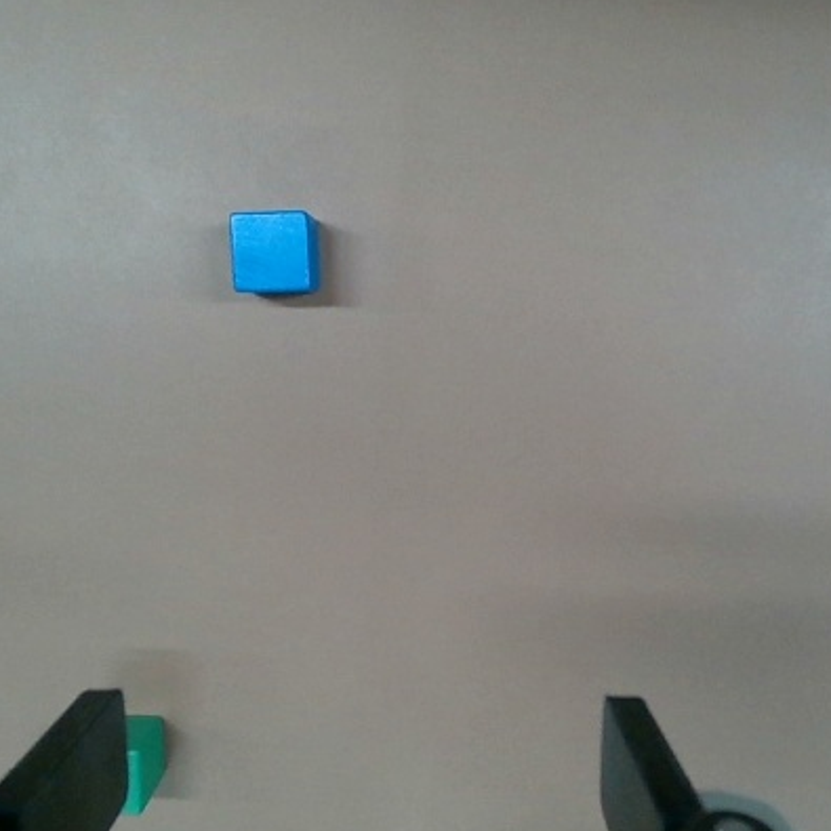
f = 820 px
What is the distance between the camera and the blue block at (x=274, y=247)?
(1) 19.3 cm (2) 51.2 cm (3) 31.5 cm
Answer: (2)
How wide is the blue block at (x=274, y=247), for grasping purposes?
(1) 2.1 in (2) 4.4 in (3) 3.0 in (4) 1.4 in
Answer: (1)
